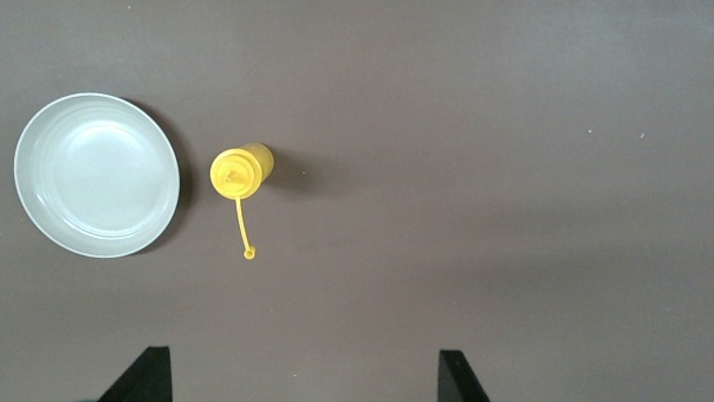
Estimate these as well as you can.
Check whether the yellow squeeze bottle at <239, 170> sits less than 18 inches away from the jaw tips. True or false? True
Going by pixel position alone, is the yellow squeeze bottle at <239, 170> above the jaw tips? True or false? True
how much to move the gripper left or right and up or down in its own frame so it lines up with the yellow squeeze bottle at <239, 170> Left by 3.0 inches, up by 2.0 inches
